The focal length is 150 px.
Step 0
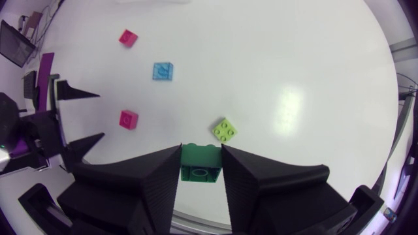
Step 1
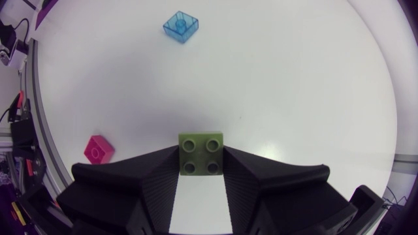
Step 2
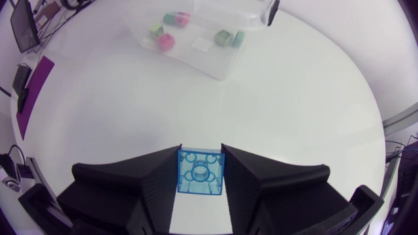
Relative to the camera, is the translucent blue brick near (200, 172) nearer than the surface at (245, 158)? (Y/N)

N

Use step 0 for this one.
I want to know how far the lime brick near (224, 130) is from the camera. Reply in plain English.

The camera sees the lime brick near (224, 130) at a depth of 24.2 centimetres.

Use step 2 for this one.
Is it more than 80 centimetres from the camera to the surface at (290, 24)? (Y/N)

N

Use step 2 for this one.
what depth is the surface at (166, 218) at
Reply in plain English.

The surface at (166, 218) lies at roughly 6.6 centimetres from the camera.

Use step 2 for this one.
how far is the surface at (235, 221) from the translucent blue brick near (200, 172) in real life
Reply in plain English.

The vector from the translucent blue brick near (200, 172) to the surface at (235, 221) has a length of 4.0 centimetres.

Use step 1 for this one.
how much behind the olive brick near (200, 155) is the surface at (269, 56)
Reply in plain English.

The distance from the camera to the surface at (269, 56) exceeds that to the olive brick near (200, 155) by 7.7 centimetres.

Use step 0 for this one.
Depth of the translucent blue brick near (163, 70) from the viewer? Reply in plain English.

In camera coordinates, the translucent blue brick near (163, 70) has a depth of 25.1 centimetres.

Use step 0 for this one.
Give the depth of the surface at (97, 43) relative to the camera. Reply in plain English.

The distance from the camera to the surface at (97, 43) is 30.3 centimetres.

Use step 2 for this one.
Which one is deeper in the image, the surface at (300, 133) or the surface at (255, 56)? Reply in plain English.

Comparing how far the surface at (255, 56) and the surface at (300, 133) are from the camera, the farther is the surface at (255, 56).

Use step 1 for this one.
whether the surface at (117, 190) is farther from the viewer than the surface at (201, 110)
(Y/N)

N

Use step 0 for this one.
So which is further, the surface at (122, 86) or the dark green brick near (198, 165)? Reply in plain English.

Comparing the dark green brick near (198, 165) and the surface at (122, 86), the more distant object is the surface at (122, 86).

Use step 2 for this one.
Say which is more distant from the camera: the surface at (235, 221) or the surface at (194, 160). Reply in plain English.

When the surface at (235, 221) and the surface at (194, 160) are compared by camera distance, the farther is the surface at (194, 160).

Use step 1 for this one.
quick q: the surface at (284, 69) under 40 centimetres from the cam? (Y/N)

Y

